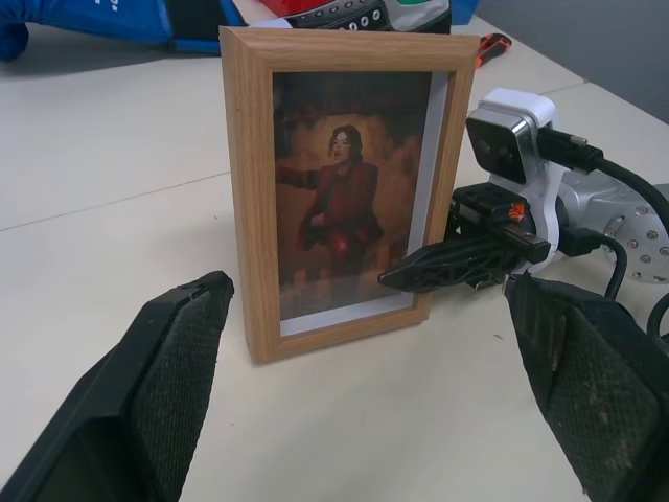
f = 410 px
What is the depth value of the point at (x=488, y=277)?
about 0.242 metres
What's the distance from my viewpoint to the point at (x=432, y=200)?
about 0.218 metres
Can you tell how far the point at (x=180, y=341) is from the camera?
about 0.073 metres
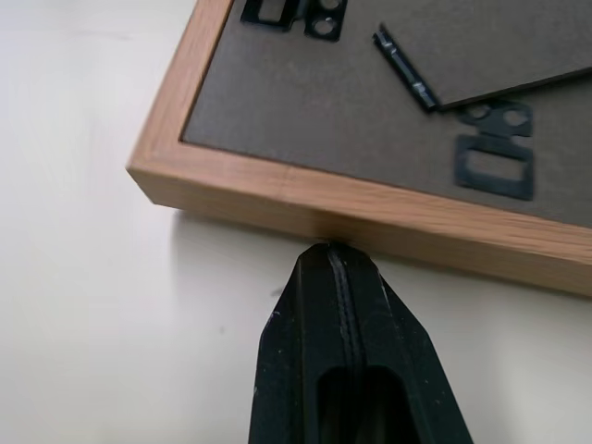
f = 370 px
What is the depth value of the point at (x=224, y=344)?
about 0.099 metres
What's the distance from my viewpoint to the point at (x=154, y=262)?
about 0.106 metres
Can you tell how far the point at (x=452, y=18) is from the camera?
about 0.103 metres
